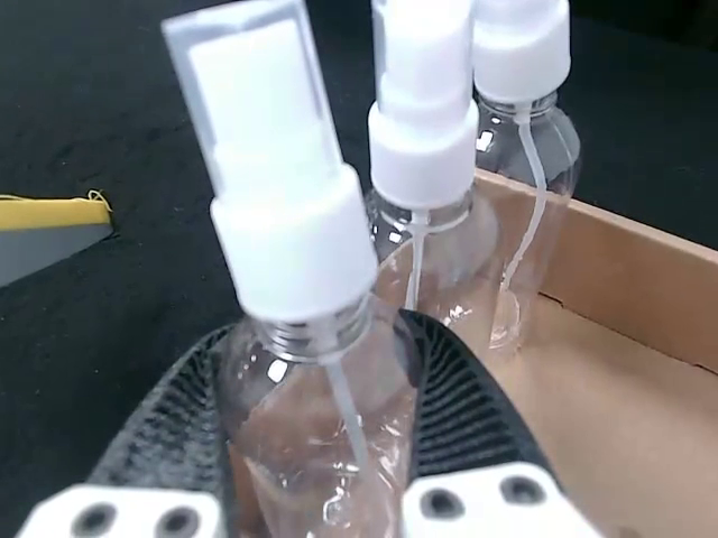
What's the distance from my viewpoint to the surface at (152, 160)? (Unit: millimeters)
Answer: Around 292 millimeters
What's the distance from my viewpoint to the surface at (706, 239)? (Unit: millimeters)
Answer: Around 229 millimeters
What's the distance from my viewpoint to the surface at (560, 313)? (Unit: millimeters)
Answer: Around 211 millimeters
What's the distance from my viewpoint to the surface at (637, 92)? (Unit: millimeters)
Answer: Around 297 millimeters
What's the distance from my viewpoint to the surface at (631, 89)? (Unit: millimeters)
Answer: Around 300 millimeters
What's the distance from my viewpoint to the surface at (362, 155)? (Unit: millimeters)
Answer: Around 276 millimeters
